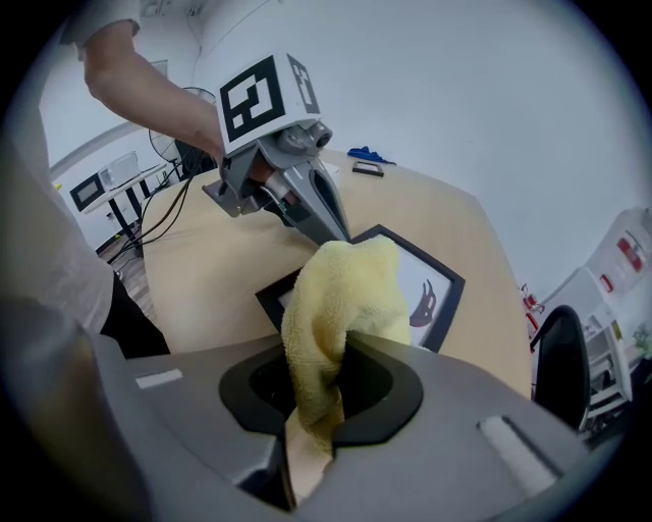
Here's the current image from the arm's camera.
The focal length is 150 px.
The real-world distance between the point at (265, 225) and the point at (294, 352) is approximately 20.5 cm.
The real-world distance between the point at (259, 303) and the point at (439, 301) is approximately 18.8 cm.
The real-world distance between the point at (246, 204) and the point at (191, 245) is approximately 13.7 cm.
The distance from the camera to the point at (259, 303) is 14.0 cm.
